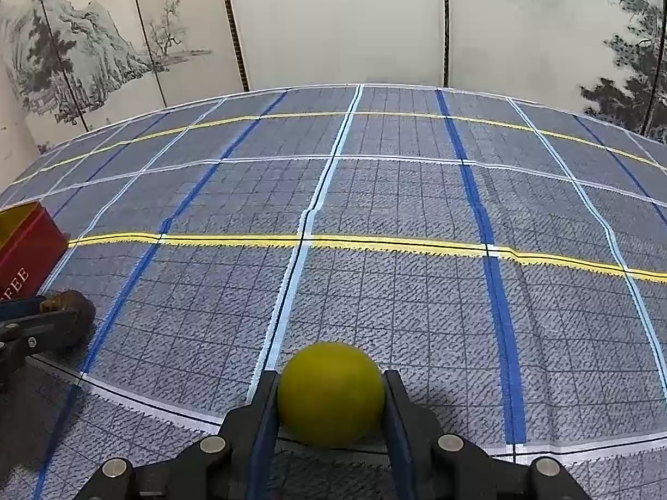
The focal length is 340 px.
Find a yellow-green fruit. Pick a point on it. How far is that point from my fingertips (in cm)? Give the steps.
Where the fingertips would meet: at (330, 386), depth ≈ 12.9 cm
Yellow-green fruit: at (329, 390), depth ≈ 9.6 cm
Ahead = object depth − fingertip depth = 9.6 − 12.9 = -3.3 cm
Right of the fingertips ≈ -0.1 cm
Down from the fingertips ≈ -0.8 cm
Straight-line distance = √(ahead² + right² + down²) = √((-3.3)² + (-0.1)² + (-0.8)²) = 3.4 cm
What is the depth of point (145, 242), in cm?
20.9
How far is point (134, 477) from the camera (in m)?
0.06
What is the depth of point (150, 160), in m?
0.31
